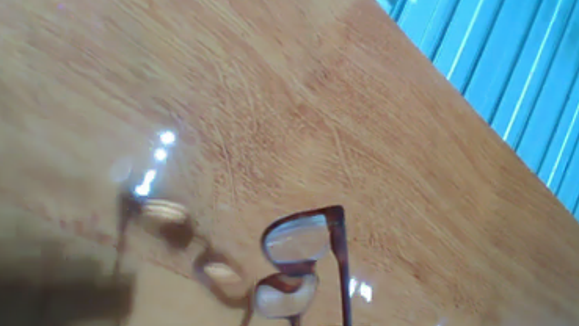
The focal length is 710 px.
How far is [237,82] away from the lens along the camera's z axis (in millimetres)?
310

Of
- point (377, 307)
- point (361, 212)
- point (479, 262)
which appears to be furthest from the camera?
point (479, 262)

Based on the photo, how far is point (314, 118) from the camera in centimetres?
35.2

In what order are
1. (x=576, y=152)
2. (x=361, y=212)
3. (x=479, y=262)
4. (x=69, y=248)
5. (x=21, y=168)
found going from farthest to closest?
(x=576, y=152) → (x=479, y=262) → (x=361, y=212) → (x=69, y=248) → (x=21, y=168)

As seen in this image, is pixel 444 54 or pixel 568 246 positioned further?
pixel 568 246

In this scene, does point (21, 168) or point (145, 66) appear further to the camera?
point (145, 66)

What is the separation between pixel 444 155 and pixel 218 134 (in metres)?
0.19

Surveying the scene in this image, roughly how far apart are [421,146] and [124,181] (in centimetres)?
20.9

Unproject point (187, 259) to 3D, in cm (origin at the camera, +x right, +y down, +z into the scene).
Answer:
(-4.5, 4.2, 30.7)

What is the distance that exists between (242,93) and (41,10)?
0.332 ft

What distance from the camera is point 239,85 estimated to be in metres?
0.31

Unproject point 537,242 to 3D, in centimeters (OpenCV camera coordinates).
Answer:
(19.3, 6.2, 57.6)

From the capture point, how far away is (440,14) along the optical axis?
41.9cm

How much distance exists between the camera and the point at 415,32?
40.5 centimetres

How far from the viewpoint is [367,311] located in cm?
42.0

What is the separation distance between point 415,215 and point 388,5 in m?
0.13

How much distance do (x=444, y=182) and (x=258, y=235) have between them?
0.16 m

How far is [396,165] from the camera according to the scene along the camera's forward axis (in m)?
0.41

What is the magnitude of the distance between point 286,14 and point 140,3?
8.0 cm

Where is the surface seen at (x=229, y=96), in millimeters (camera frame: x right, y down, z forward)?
(-26, -29, 308)

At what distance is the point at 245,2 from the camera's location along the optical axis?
0.30 meters

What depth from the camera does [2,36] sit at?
0.23 meters

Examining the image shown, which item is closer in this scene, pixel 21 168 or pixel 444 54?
pixel 21 168
